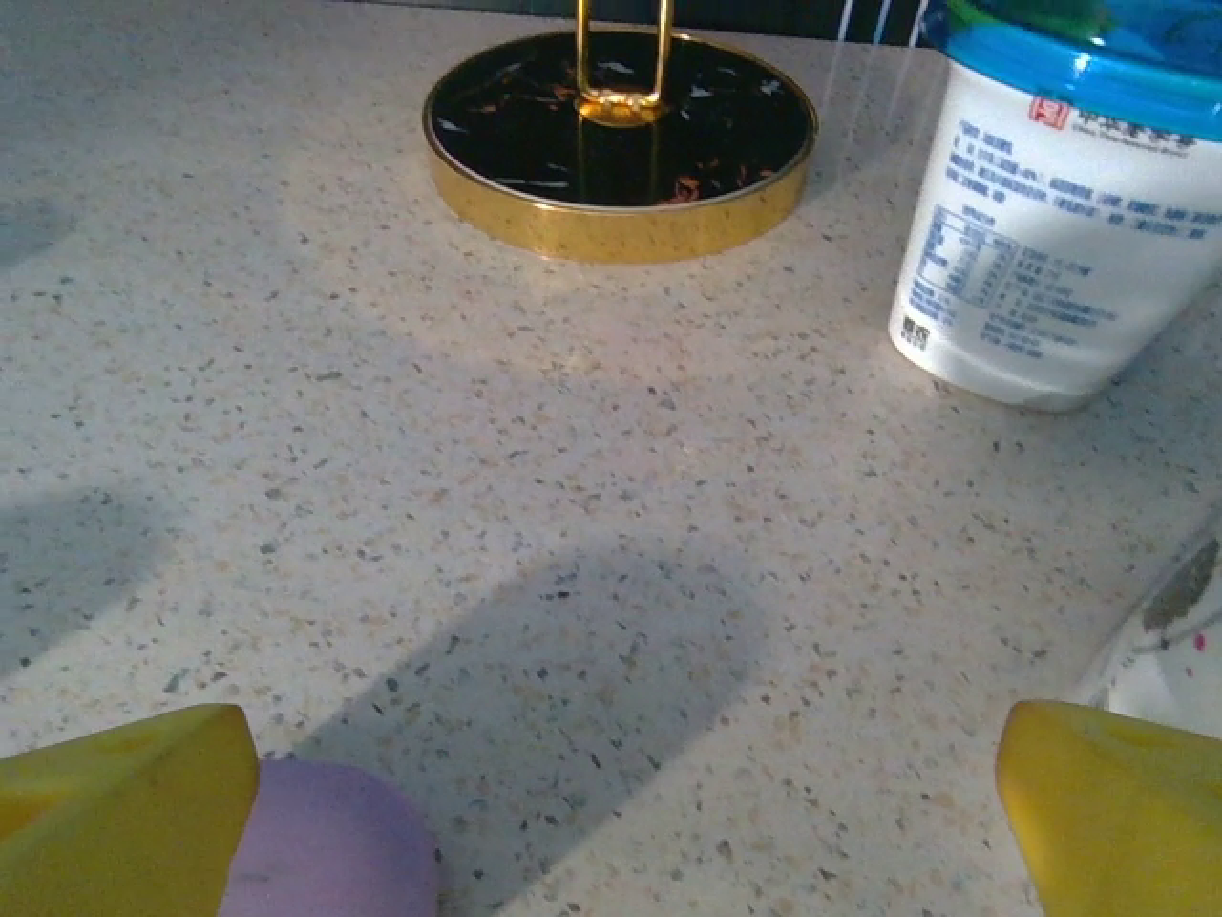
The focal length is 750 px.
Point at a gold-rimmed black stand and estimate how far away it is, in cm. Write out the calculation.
Position in the image: (621, 134)
Opposite edges: (422, 130), (816, 130)
Apparent size = 816 − 422 = 394 px
Physical size ≈ 14.9 cm
Distance from the camera = focal length × physical size / apparent size = 750 × 14.9 / 394 = 28.4 cm
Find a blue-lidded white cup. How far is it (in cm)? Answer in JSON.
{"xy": [1060, 211], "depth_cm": 16.8}
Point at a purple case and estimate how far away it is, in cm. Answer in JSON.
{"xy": [321, 845], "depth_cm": 12.3}
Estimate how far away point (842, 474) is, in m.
0.204
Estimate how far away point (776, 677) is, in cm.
16.6
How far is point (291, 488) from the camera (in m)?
0.197
